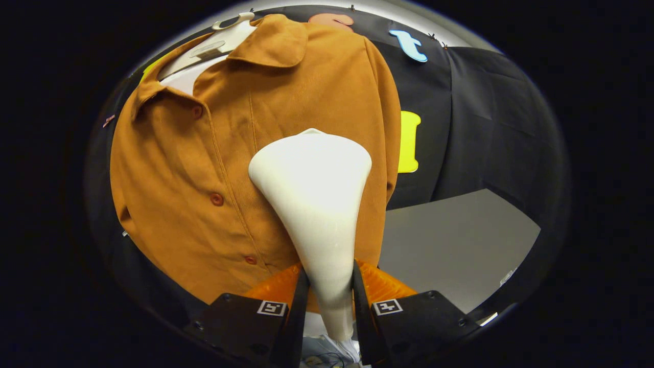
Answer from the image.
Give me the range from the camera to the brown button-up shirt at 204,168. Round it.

12 cm

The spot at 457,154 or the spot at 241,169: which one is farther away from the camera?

The spot at 457,154

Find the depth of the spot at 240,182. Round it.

14 cm

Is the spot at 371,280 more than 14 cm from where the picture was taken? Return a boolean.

False

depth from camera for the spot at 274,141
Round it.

13 cm

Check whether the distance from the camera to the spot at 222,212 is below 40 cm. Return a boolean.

True

